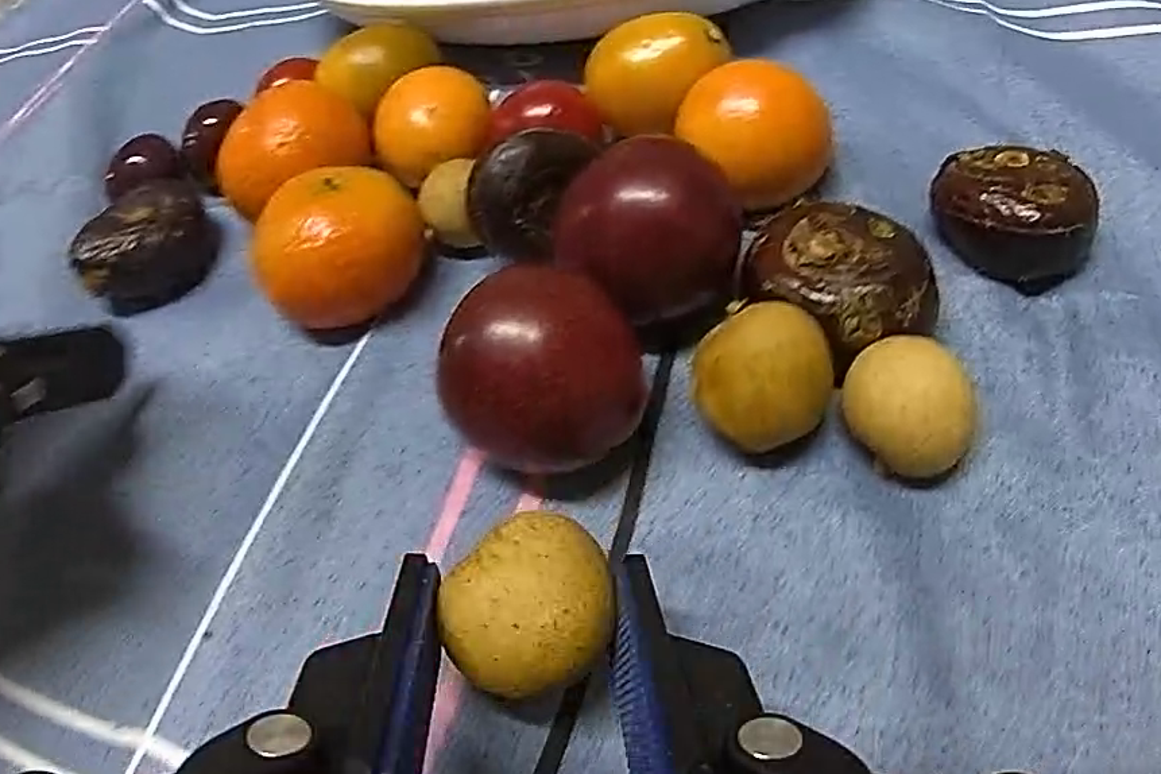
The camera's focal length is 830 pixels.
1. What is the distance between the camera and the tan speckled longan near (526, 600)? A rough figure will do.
11 centimeters.
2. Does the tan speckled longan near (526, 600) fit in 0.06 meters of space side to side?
Yes.
